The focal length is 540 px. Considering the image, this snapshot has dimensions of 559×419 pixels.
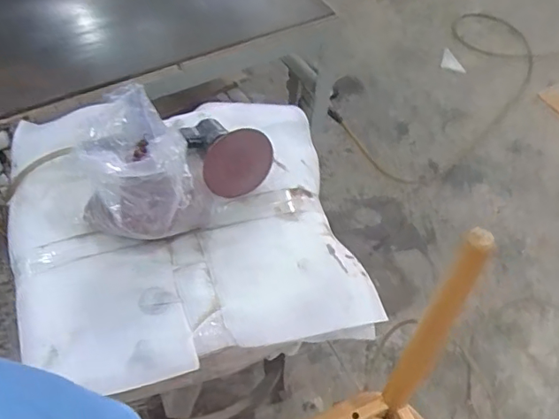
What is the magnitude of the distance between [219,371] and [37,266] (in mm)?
309

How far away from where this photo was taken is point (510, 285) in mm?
1722

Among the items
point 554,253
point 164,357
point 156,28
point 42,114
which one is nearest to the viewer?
point 164,357

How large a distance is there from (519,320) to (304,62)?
981 millimetres

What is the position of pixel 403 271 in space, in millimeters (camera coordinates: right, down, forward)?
(378, 190, 1651)

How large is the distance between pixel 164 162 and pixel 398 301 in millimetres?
1113

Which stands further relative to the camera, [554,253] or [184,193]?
[554,253]

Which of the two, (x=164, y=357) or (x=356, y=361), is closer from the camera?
(x=164, y=357)

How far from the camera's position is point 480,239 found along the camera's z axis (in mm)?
540

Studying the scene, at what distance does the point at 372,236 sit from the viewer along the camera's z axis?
174.2 centimetres

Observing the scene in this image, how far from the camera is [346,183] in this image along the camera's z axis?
185.2cm

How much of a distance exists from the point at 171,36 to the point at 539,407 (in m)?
1.330

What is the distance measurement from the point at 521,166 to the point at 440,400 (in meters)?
0.976

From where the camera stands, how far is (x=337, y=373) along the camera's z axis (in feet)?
4.823

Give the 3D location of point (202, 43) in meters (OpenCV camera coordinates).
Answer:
(-0.160, -0.348, 1.138)

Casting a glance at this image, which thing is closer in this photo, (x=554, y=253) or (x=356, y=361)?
(x=356, y=361)

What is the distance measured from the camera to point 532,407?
146.5 cm

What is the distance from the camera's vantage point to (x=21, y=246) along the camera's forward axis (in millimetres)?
809

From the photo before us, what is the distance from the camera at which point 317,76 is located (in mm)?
1375

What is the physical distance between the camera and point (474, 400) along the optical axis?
1.508m

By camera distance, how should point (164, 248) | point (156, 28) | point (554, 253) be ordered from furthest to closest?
point (554, 253) → point (156, 28) → point (164, 248)

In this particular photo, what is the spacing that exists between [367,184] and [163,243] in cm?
114.6

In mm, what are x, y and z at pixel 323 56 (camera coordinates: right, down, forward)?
(103, -363, 1283)
